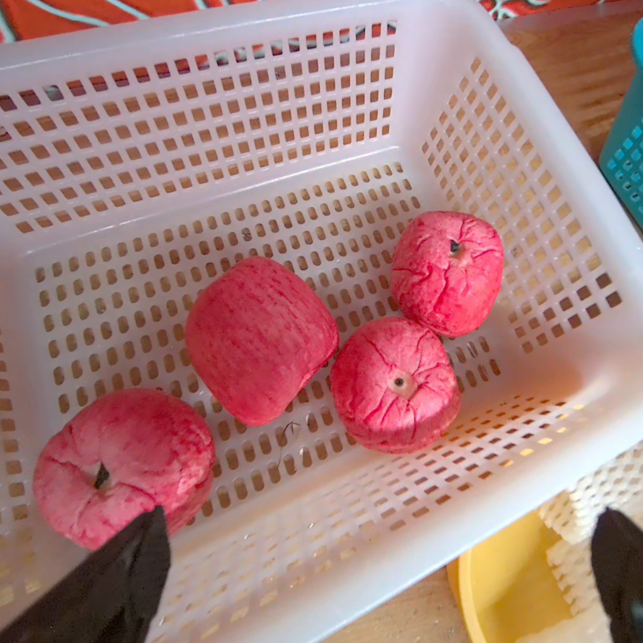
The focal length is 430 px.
<question>How much reach is still needed along the approach axis to get level with the yellow tray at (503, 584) in centimetres? Round it. Number only.</question>
<answer>8</answer>
<question>For alignment with the white basket at (12, 200), is a left correction of the hand required? Write 1 for yes and 0 for no.</question>
<answer>1</answer>
<question>Please say if the yellow tray is on the left or right of the tool.</question>
<answer>right</answer>
<question>In the direction the fingers point, how far is the white basket at (12, 200) ahead of the jaws in centimetres? Round it. Number only.</question>
<answer>18</answer>
<question>Along the gripper frame's vertical axis, how far is the white basket at (12, 200) from where the gripper points in centimetres? Round it. Number only. Use signs: + is up.</question>
<answer>+2</answer>
